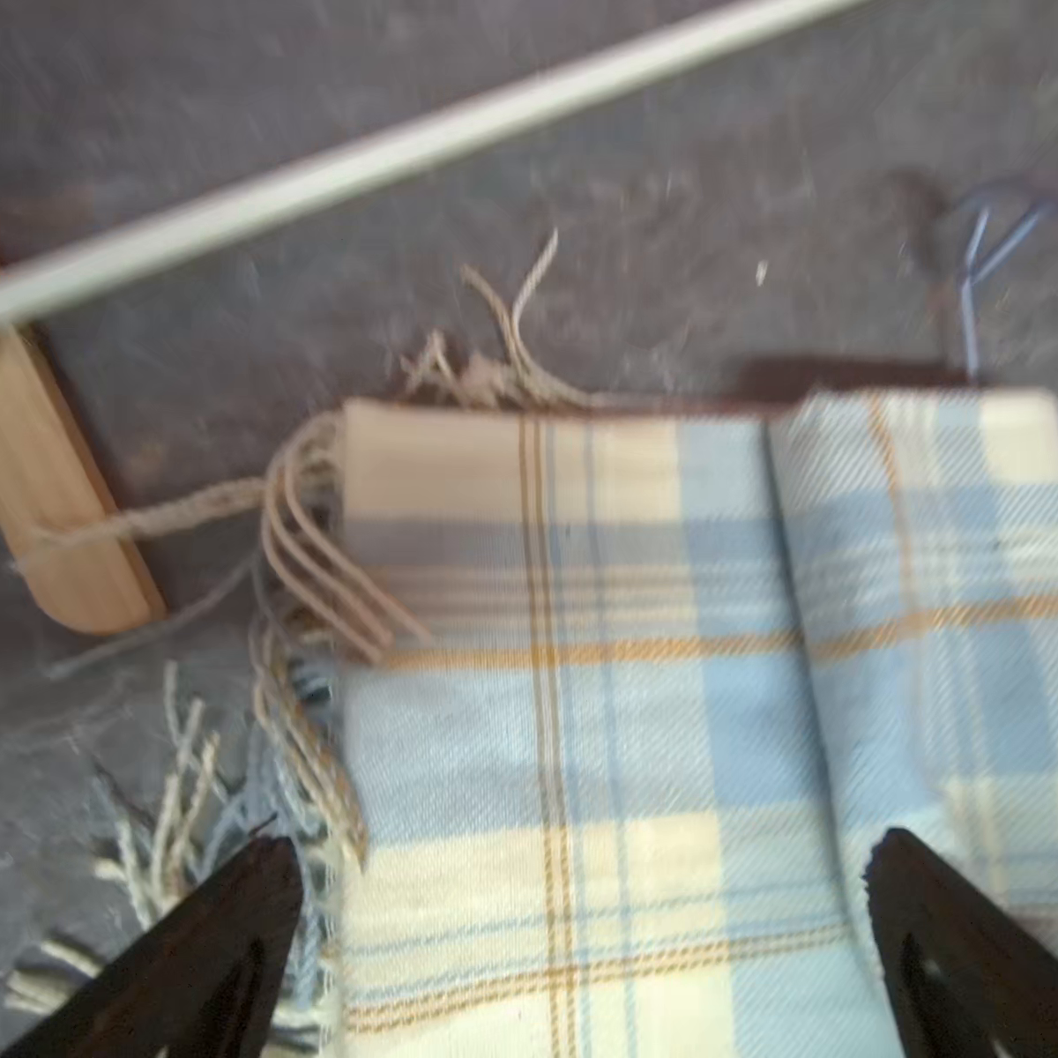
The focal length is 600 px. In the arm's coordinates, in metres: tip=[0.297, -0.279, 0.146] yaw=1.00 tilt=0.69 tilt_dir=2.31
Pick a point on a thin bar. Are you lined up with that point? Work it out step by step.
Thin bar: pixel (160, 240)
Going straight down, the gripper lands at: (509, 746)
Error right in the image: about -0.128 m
Error up in the image: about 0.168 m
Image right, in the arm's axes = (cos(yaw), sin(yaw)) = (cos(1.00), sin(1.00)) = (0.540, 0.841)
Image up, in the arm's axes = (-sin(yaw), cos(yaw)) = (-0.841, 0.540)
Move = error right * image right + error up * image up = -0.128 * (0.540, 0.841) + 0.168 * (-0.841, 0.540) = (-0.210, -0.017) m
Target = tip + move = (0.297, -0.279) + (-0.210, -0.017) = (0.087, -0.296) m
Length of the move = sqrt((-0.210)^2 + (-0.017)^2) = 0.211 m
Lined up (within 0.02 m)? 0.211 >= 0.02, so no
